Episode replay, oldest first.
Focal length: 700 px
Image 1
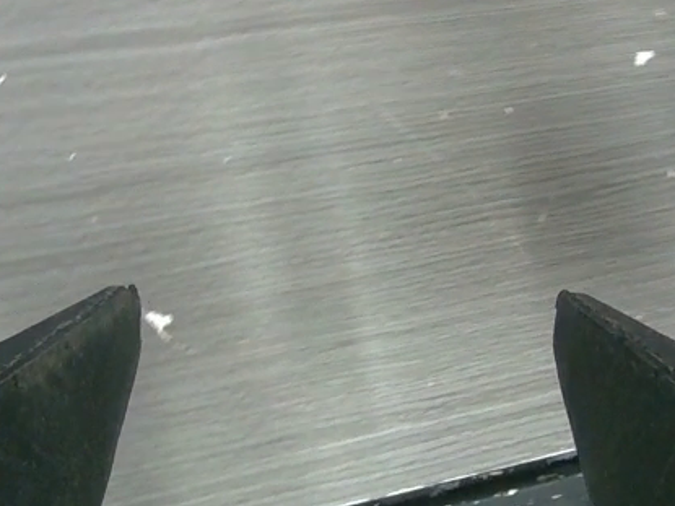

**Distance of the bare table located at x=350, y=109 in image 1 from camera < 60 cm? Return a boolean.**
true

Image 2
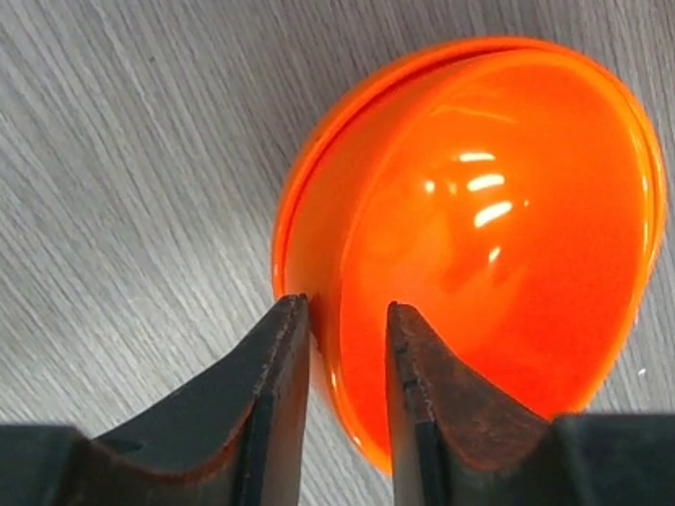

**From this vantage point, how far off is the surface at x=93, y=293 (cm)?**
Roughly 22.5 cm from the viewpoint.

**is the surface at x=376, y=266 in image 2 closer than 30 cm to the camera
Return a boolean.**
true

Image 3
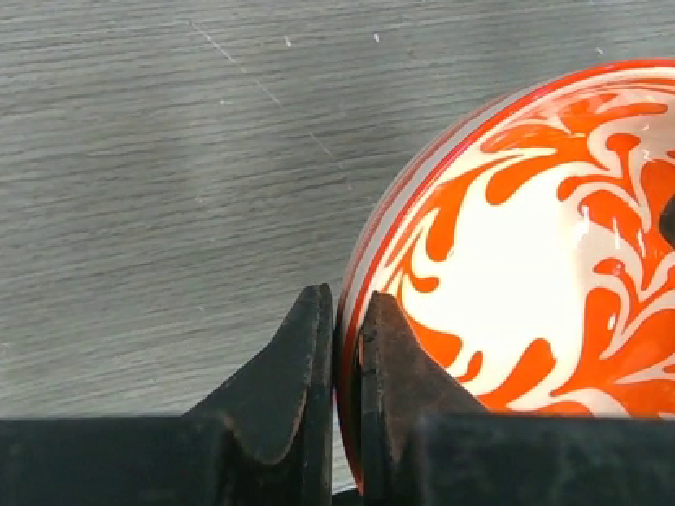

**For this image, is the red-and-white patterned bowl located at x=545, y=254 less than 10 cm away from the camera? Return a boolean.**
false

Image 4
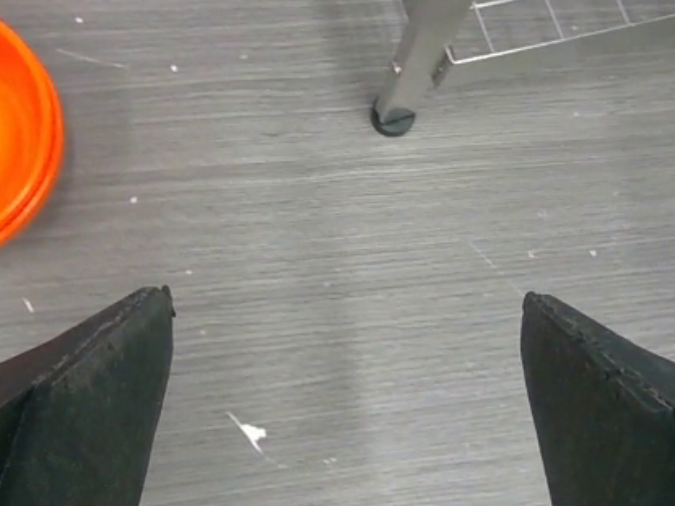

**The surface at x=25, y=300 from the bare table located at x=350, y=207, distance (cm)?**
The distance is about 16.2 cm.

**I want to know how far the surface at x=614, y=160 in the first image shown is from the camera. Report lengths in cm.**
Roughly 35.7 cm.

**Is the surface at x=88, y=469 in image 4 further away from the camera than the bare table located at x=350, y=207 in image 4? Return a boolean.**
false

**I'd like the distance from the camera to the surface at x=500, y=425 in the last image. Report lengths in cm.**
Its depth is about 34.6 cm.

